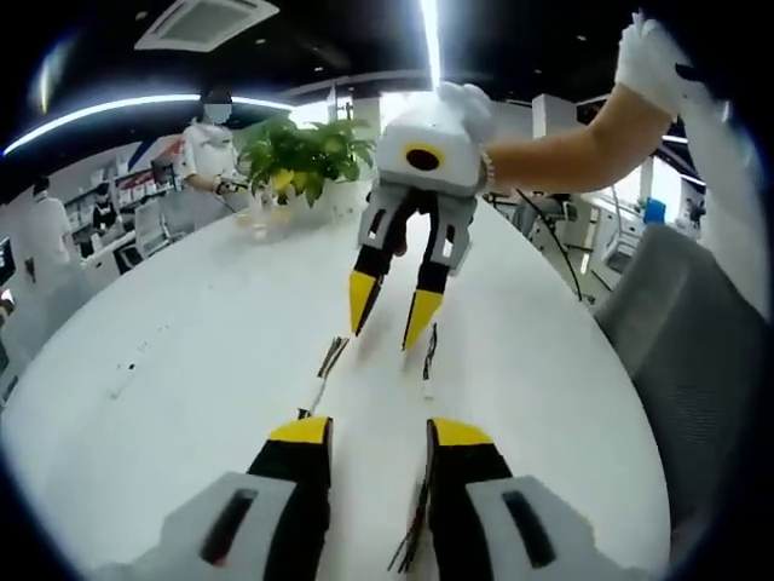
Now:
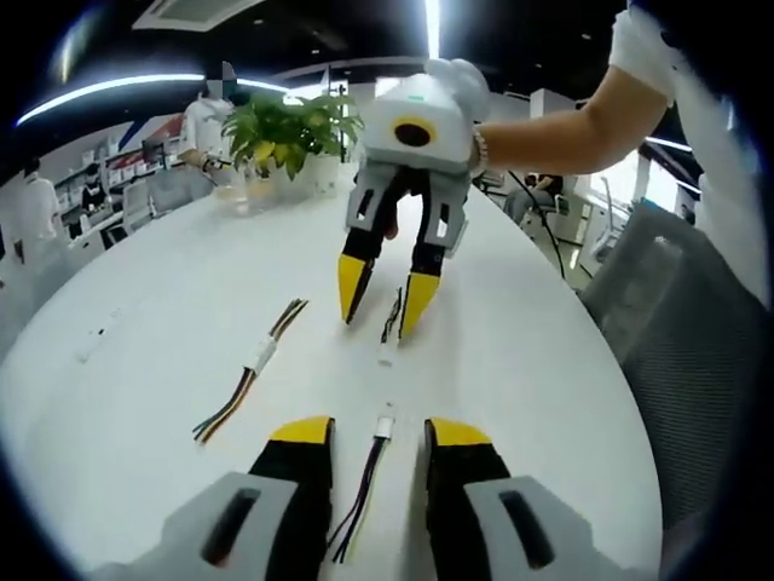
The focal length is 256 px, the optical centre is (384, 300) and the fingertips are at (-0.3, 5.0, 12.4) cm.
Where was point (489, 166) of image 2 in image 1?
[495, 187]
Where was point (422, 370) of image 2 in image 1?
[431, 384]
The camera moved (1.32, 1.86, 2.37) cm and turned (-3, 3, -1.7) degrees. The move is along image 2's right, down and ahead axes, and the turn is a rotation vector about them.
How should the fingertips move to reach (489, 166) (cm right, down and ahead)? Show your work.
Match in image 1: (495, 187)
Lens distortion: too large to triangulate
Estimated depth: about 22.6 cm
Right of the camera: about 11.0 cm
Down from the camera: about -14.1 cm
Offset = (right, down, depth) - fingertips = (11.0, -14.1, 22.6) - (-0.3, 5.0, 12.4) = (11.3, -19.1, 10.2) cm
Between the fingers? no
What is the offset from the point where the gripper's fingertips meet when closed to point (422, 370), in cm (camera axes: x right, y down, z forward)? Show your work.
Match in image 1: (431, 384)
Lens distortion: too large to triangulate
Estimated depth: about 17.6 cm
Right of the camera: about 2.7 cm
Down from the camera: about 5.0 cm
Offset = (right, down, depth) - fingertips = (2.7, 5.0, 17.6) - (-0.3, 5.0, 12.4) = (3.0, 0.0, 5.2) cm
Between the fingers? no
